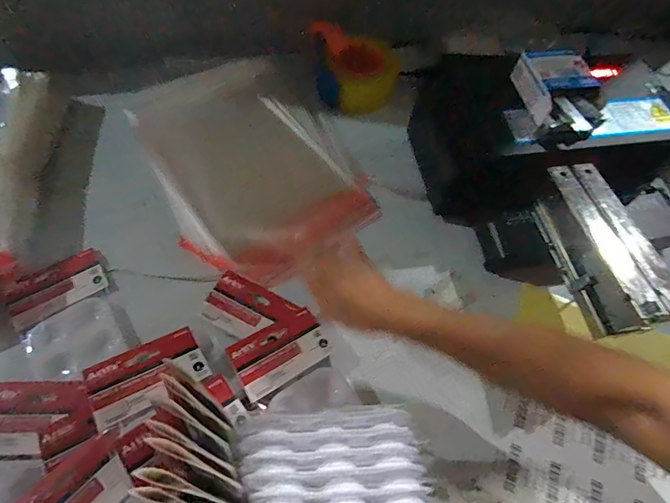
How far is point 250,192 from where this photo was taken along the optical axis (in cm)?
50.8

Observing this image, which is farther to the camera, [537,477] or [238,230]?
[238,230]

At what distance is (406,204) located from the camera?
50.4 cm

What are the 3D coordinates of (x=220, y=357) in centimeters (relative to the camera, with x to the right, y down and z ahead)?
(-11.9, 11.0, 37.8)

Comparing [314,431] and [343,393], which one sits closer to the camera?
[314,431]

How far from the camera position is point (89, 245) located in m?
0.461

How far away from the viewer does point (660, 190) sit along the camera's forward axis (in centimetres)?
47.9

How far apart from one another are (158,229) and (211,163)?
12.5 centimetres

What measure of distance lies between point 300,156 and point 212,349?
0.991 ft

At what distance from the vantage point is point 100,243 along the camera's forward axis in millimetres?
463

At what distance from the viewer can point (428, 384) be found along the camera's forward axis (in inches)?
15.84

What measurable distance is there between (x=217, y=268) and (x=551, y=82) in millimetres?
440

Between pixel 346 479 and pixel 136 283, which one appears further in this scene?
pixel 136 283

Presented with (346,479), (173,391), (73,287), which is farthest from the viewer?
(73,287)

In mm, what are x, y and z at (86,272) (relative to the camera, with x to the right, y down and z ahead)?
(-300, 25, 442)

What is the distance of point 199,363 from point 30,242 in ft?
0.870

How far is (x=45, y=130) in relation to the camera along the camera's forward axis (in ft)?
1.641

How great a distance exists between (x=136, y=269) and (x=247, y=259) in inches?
5.29

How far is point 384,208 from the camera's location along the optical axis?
0.504m

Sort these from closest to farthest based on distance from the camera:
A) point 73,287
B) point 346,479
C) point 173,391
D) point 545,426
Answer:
point 346,479
point 173,391
point 545,426
point 73,287

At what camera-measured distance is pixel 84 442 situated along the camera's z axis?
0.339m

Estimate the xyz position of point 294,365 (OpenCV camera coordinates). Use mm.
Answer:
(-43, 121, 389)

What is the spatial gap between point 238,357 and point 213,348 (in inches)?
1.23
